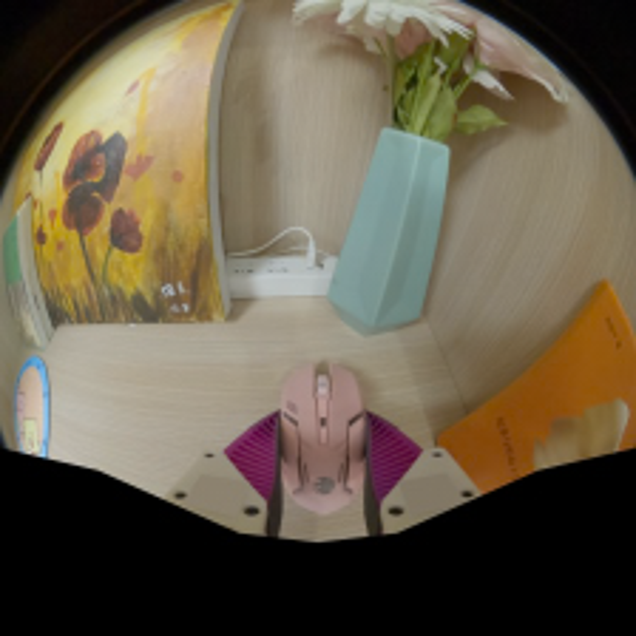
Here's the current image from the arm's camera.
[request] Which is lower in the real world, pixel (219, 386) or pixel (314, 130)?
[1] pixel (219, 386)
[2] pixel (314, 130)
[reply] 1
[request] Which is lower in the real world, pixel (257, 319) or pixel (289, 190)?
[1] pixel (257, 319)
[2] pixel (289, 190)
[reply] 1
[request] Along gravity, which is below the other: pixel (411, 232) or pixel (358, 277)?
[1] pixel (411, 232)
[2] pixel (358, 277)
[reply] 2
